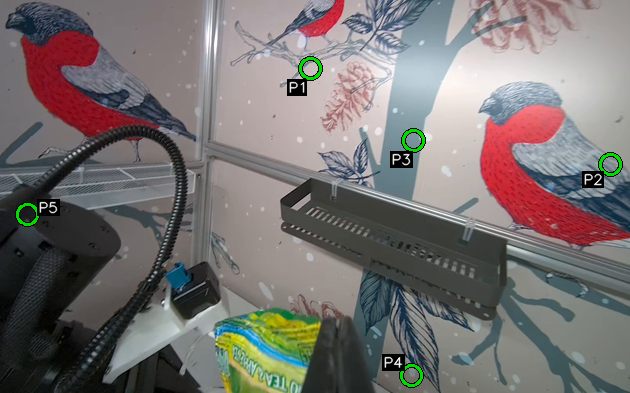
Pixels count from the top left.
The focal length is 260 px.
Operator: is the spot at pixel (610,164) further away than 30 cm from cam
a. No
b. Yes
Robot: b
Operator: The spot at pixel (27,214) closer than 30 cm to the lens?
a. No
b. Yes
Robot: b
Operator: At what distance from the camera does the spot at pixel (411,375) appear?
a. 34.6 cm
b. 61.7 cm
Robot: b
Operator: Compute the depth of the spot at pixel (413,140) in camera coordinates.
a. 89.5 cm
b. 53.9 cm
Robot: b
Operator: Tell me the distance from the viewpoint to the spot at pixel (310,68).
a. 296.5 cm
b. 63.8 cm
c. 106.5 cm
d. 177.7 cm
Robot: b
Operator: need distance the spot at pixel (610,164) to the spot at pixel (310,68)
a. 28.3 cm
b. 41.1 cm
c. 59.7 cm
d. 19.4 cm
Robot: c
